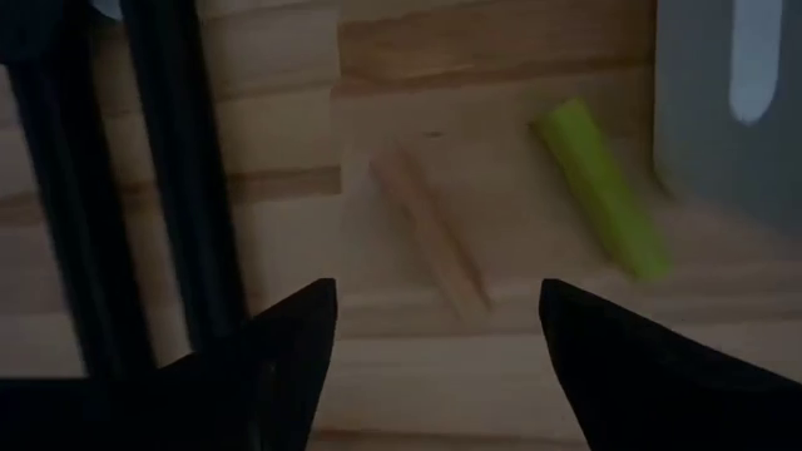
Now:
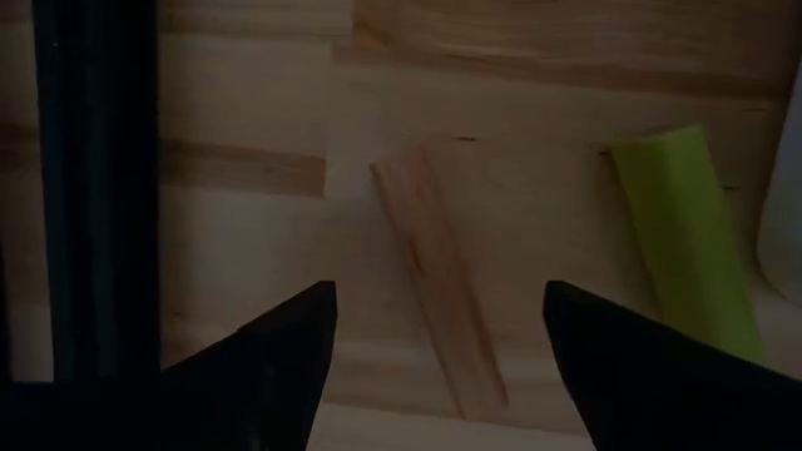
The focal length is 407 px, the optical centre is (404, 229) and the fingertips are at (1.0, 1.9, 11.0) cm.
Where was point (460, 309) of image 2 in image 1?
[450, 253]
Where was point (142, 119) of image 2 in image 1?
[216, 163]
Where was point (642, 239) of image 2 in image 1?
[567, 177]
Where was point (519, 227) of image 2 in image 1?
[483, 186]
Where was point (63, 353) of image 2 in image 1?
[192, 329]
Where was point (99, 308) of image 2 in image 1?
[209, 296]
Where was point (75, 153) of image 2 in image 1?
[182, 193]
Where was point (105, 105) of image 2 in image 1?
[194, 159]
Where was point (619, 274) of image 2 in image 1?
[561, 201]
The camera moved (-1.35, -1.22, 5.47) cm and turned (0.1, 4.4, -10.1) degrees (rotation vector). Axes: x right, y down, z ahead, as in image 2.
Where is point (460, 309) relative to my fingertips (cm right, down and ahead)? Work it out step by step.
In image 1: (450, 253)
Lens distortion: small
With the camera's turn undone = (450, 253) rotated by (-0.1, -4.4, 10.1) degrees = (414, 258)
Parallax in y = 258 - 309 = -51 px
Pixels from centre = 258 - 229 = 29 px
Depth = (focal length * move down - pixels from centre * move ahead) / parallax = (407 * (-1.22) - 29 * 5.47) / (-51) = (-496.54 - 158.63) / (-51) = -655.17 / (-51) = 12.8 cm
Right of the camera = (x - centre x) * depth / focal length = (460 - 404) * 12.8 / 407 = 1.8 cm
Down from the camera = (y - centre y) * depth / focal length = (309 - 229) * 12.8 / 407 = 2.5 cm
Offset = (right, down, depth) - fingertips = (1.8, 2.5, 12.8) - (1.0, 1.9, 11.0) = (0.8, 0.6, 1.8) cm
Between the fingers? no
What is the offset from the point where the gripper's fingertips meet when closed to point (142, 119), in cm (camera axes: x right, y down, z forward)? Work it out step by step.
In image 1: (216, 163)
Lens distortion: small
With the camera's turn undone = (216, 163) rotated by (-0.1, -4.4, 10.1) degrees = (192, 125)
Parallax in x = 192 - 142 = 50 px
Pixels from centre = 192 - 404 = -212 px
Depth = (focal length * move right - pixels from centre * move ahead) / parallax = (407 * (-1.35) - (-212) * 5.47) / 50 = (-549.45 - (-1159.64)) / 50 = 610.19 / 50 = 12.2 cm
Right of the camera = (x - centre x) * depth / focal length = (142 - 404) * 12.2 / 407 = -7.9 cm
Down from the camera = (y - centre y) * depth / focal length = (119 - 229) * 12.2 / 407 = -3.3 cm
Offset = (right, down, depth) - fingertips = (-7.9, -3.3, 12.2) - (1.0, 1.9, 11.0) = (-8.9, -5.2, 1.2) cm
Between the fingers? no
